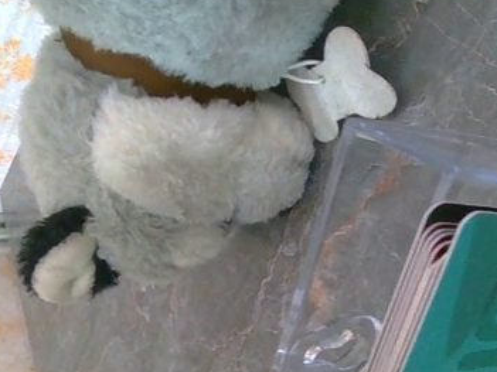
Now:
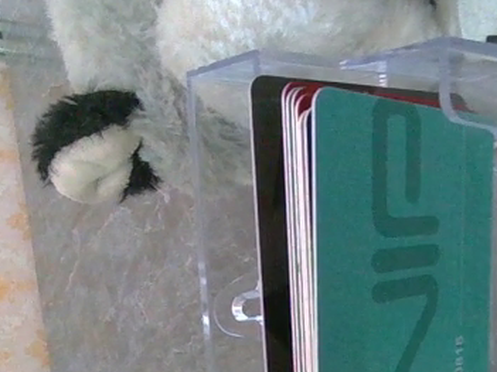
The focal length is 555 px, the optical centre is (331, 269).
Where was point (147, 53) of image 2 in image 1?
[88, 174]
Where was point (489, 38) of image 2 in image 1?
[338, 122]
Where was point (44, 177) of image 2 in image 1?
[29, 288]
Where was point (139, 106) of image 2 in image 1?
[89, 214]
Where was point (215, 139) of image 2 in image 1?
[148, 228]
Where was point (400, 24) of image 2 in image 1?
[269, 125]
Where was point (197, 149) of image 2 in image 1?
[136, 238]
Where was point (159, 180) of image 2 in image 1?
[117, 274]
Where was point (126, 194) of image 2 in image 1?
[95, 292]
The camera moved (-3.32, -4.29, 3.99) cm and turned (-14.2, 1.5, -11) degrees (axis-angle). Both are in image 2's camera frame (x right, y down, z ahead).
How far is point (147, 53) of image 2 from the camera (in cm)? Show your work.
Match in image 1: (88, 174)
Lens distortion: small
With the camera's turn undone = (88, 174) rotated by (14.2, -1.5, 11) degrees = (87, -31)
Disparity in y = -31 − 53 = -84 px
Pixels from centre = -31 − 269 = -300 px
Depth = (focal length × move down − pixels from centre × move ahead) / disparity = (555 × (-4.29) − (-300) × 3.99) / (-84) = (-2380.95 − (-1197)) / (-84) = -1183.95 / (-84) = 14.1 cm
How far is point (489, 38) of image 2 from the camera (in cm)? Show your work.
Match in image 1: (338, 122)
Lens distortion: small
With the camera's turn undone = (338, 122) rotated by (14.2, -1.5, 11) degrees = (368, -35)
Disparity in x = 368 − 489 = -121 px
Pixels from centre = 368 − 331 = 37 px
Depth = (focal length × move right − pixels from centre × move ahead) / disparity = (555 × (-3.32) − 37 × 3.99) / (-121) = (-1842.6 − 147.63) / (-121) = -1990.23 / (-121) = 16.4 cm
